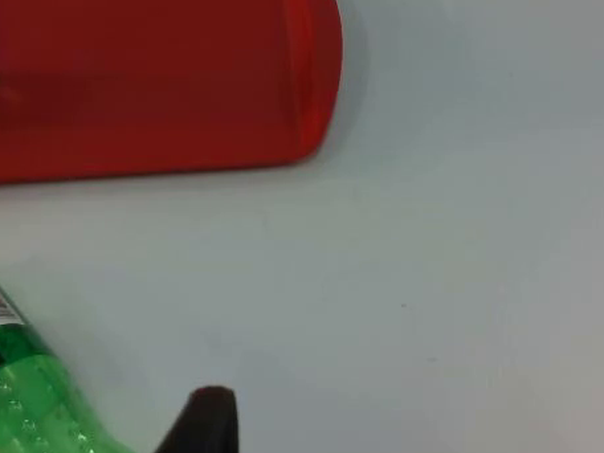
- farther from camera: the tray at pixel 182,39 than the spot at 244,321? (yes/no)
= yes
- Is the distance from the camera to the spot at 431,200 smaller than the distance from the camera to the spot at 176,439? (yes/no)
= no
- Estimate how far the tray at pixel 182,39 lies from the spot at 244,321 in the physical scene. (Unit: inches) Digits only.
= 10.1
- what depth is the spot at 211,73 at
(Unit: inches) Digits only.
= 22.9
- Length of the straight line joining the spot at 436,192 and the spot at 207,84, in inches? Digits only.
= 7.2
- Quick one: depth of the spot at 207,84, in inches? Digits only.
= 22.6
